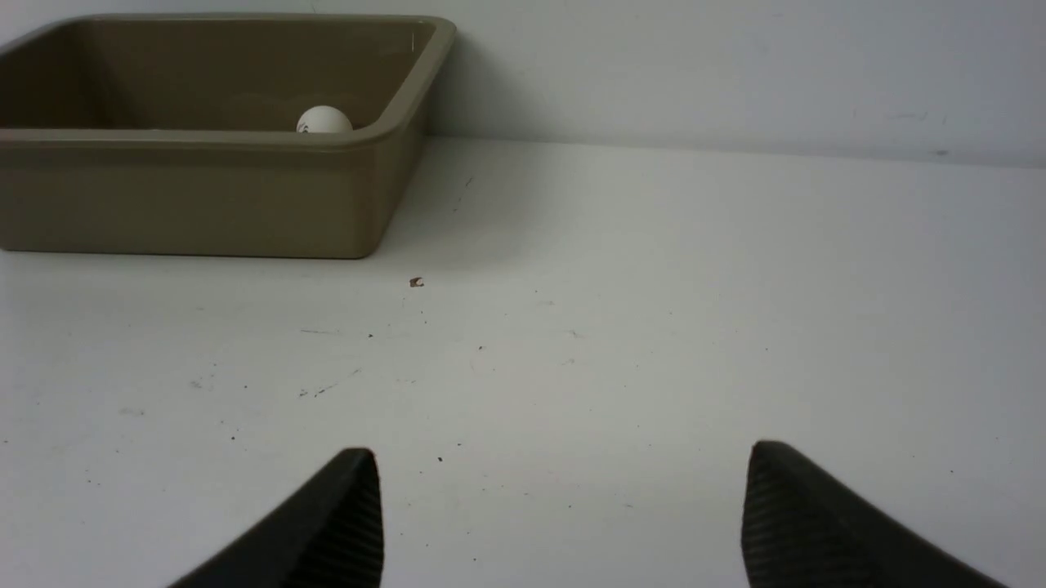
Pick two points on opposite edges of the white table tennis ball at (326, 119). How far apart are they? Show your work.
Actual size ≈ 3.4 cm
Endpoints: (299, 119), (348, 119)
Size in pixels = 348 - 299 = 49 px
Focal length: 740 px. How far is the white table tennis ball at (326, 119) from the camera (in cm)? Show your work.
Depth = focal length * actual size / size in pixels = 740 * 3.4 / 49 = 51.3 cm
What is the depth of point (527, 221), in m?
0.485
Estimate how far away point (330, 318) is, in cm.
40.3
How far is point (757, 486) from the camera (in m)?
0.113
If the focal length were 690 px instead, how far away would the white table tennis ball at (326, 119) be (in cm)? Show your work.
Depth = focal length * actual size / size in pixels = 690 * 3.4 / 49 = 47.9 cm
